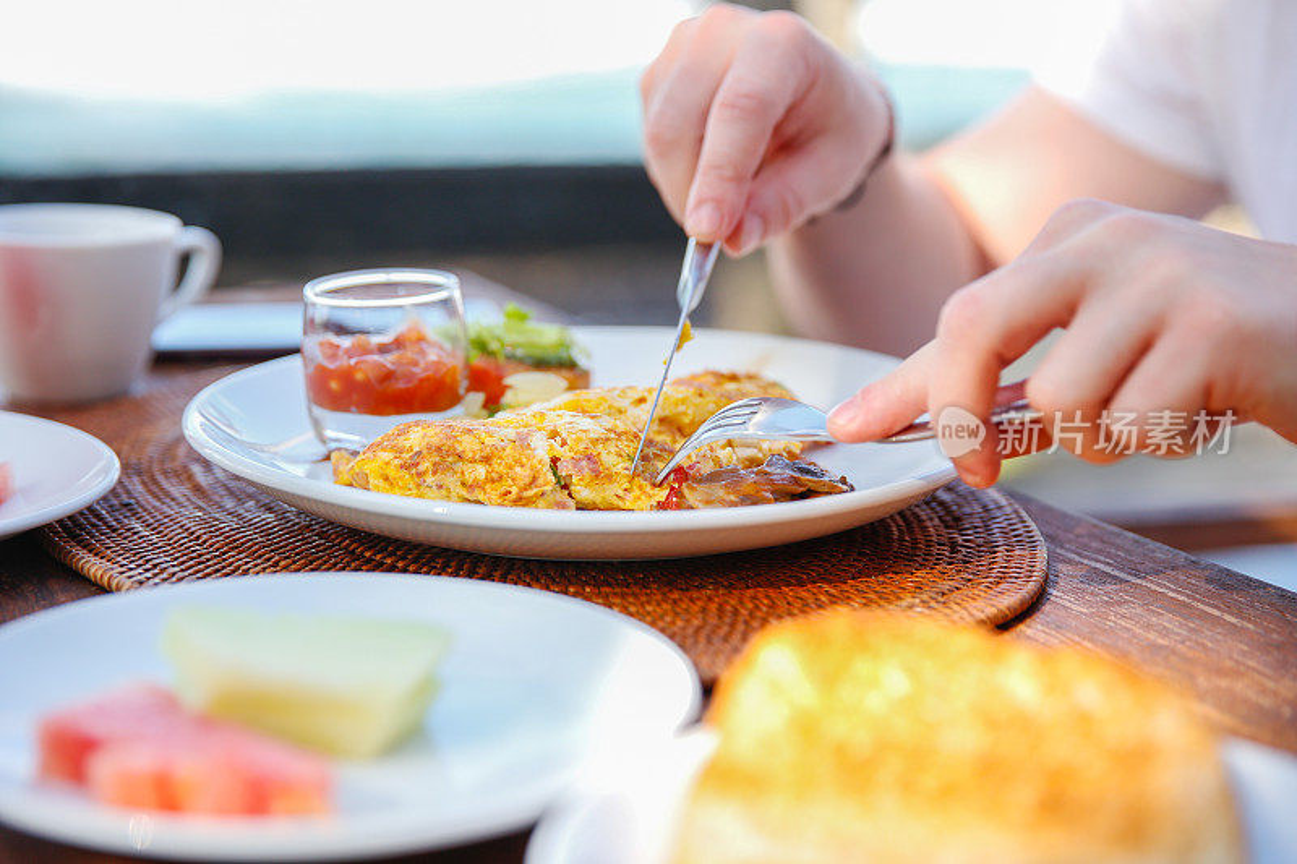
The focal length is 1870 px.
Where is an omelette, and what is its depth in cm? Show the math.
Position in the image: (590, 454)
Edges: (333, 459), (843, 479)
Size in pixels = √((843 - 333)² + (479 - 459)²) = 510 px
Actual size ≈ 17.7 cm
Depth = focal length × actual size / size in pixels = 1870 × 17.7 / 510 = 64.9 cm
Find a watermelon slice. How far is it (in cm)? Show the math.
Position in the image: (179, 759)
Edges: (39, 730), (331, 788)
Size in pixels = √((331 - 39)² + (788 - 730)²) = 298 px
Actual size ≈ 7.0 cm
Depth = focal length × actual size / size in pixels = 1870 × 7.0 / 298 = 43.9 cm
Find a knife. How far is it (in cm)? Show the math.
Position in the image: (686, 308)
Edges: (633, 472), (706, 243)
Size in pixels = √((706 - 633)² + (472 - 243)²) = 240 px
Actual size ≈ 9.6 cm
Depth = focal length × actual size / size in pixels = 1870 × 9.6 / 240 = 74.8 cm
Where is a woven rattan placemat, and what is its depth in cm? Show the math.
Position in the image: (668, 597)
Edges: (44, 532), (1033, 589)
Size in pixels = √((1033 - 44)² + (589 - 532)²) = 991 px
Actual size ≈ 32.7 cm
Depth = focal length × actual size / size in pixels = 1870 × 32.7 / 991 = 61.7 cm
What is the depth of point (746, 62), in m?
0.752
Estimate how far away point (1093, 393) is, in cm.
54.0
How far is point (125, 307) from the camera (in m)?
0.837
